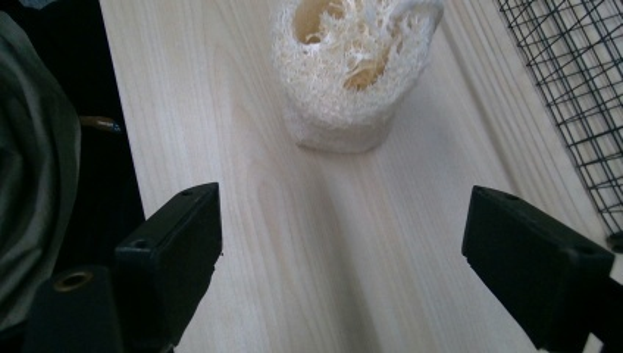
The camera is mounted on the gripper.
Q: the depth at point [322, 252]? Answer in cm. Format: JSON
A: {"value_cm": 17.7}
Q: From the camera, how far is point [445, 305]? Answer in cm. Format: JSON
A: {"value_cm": 16.9}
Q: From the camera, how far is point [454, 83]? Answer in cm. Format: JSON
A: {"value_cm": 19.3}
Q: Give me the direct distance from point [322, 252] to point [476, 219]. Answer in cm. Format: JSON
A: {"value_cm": 9.9}
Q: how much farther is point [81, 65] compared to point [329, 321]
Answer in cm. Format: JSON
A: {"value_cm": 14.0}
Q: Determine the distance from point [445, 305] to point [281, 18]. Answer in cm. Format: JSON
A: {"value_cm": 16.0}
